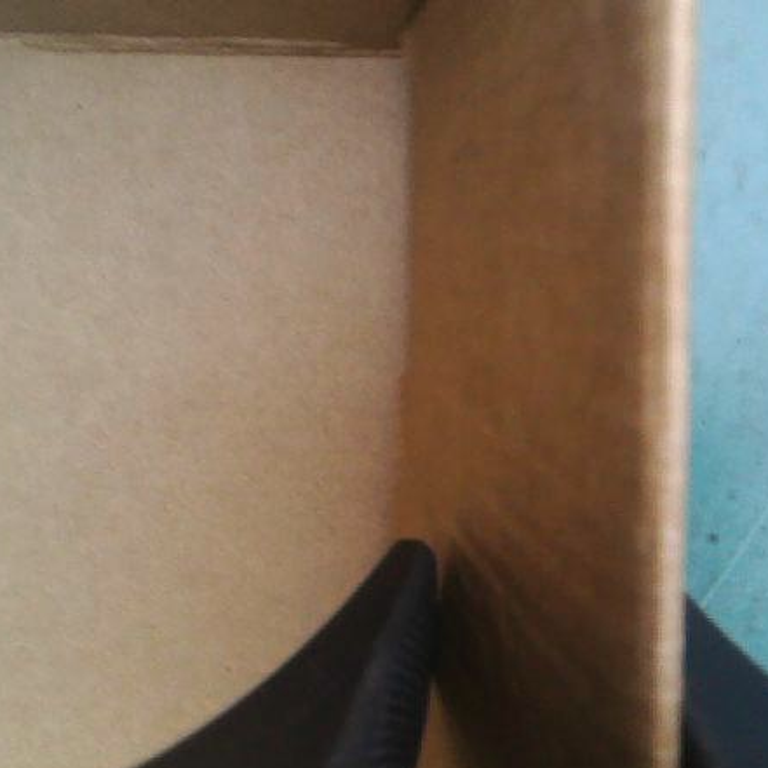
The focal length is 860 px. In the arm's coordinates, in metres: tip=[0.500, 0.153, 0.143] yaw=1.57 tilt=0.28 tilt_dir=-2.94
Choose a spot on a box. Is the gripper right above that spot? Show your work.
Box: pixel (321, 277)
Spot straight below the gripper: (530, 518)
Offset right in the picture ≈ -0.040 m
Offset up in the picture ≈ 0.046 m
Picture right, in the arm's axes = (cos(yaw), sin(yaw)) = (cos(1.57), sin(1.57)) = (0.001, 1.000)
Picture up, in the arm's axes = (-sin(yaw), cos(yaw)) = (-1.000, 0.001)
Move = offset right × picture right + offset up × picture up = -0.040 × (0.001, 1.000) + 0.046 × (-1.000, 0.001) = (-0.046, -0.040) m
Target = tip + move = (0.500, 0.153) + (-0.046, -0.040) = (0.454, 0.113) m
Distance to move = √((-0.046)² + (-0.040)²) = 0.061 m
Lined up (within 0.02 m)? 0.061 ≥ 0.02, so no
